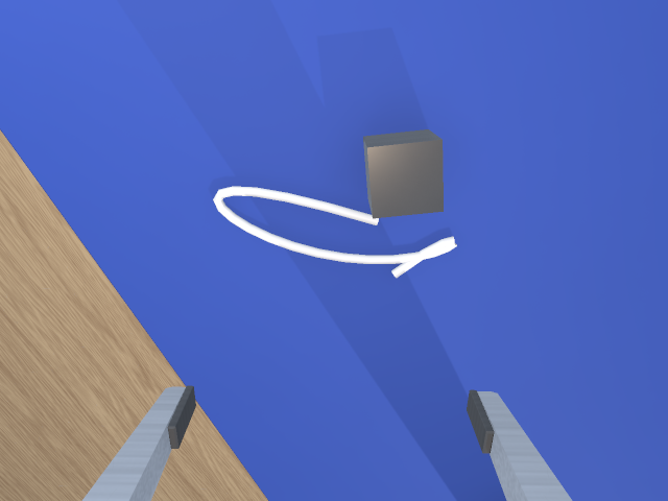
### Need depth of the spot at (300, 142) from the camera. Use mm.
313 mm

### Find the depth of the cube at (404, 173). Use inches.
10.9 in

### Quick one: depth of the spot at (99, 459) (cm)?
128.5 cm

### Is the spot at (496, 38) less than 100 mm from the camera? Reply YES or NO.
NO

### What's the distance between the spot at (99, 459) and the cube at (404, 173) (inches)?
54.3 in

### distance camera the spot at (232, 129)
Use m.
0.310 m

